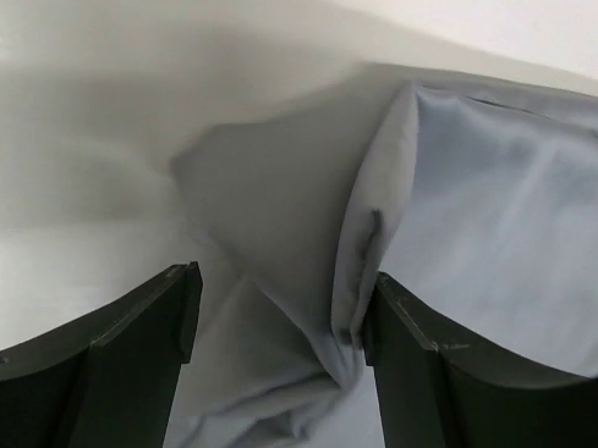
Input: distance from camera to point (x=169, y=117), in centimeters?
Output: Approx. 15.2 cm
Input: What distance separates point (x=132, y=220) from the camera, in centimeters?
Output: Approx. 15.7 cm
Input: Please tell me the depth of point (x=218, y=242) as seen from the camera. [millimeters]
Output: Approx. 174 mm
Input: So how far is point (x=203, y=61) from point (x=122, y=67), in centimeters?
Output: Approx. 2.4 cm
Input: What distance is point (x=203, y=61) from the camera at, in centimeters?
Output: Approx. 15.0 cm
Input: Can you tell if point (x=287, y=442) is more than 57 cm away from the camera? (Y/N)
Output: N
